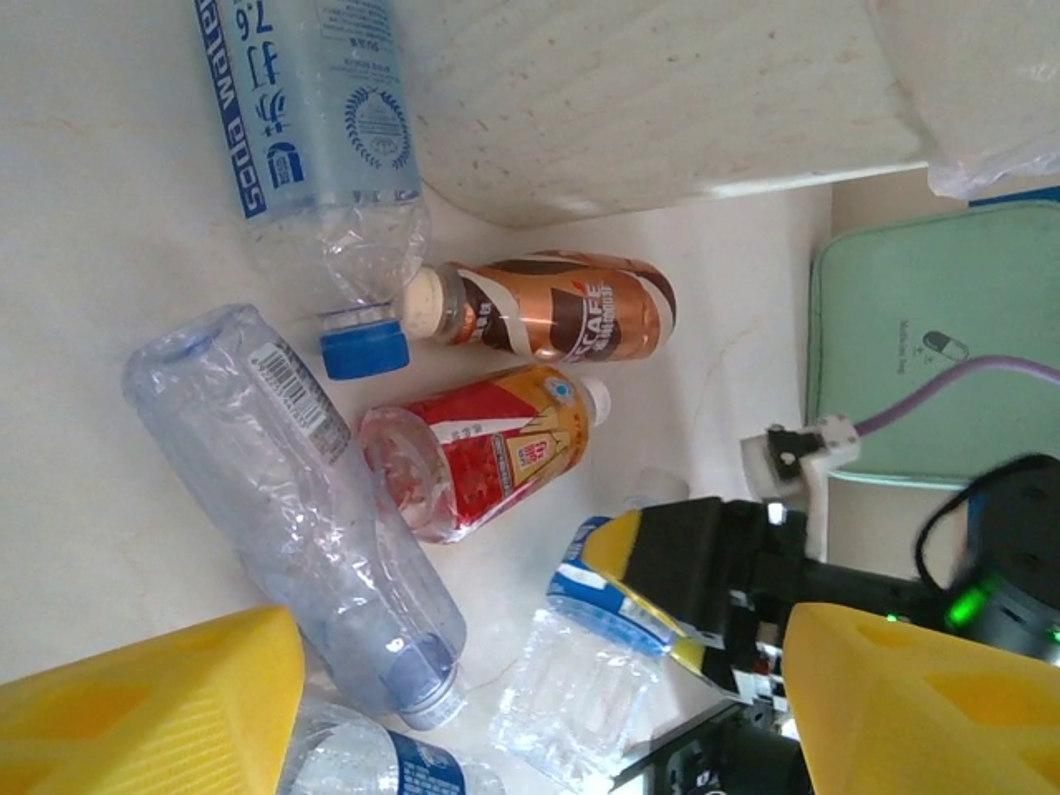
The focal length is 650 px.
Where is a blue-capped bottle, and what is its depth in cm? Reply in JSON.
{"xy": [303, 70], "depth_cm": 20.8}
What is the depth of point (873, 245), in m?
0.649
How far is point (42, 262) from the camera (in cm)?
20.1
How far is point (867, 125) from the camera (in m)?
0.199
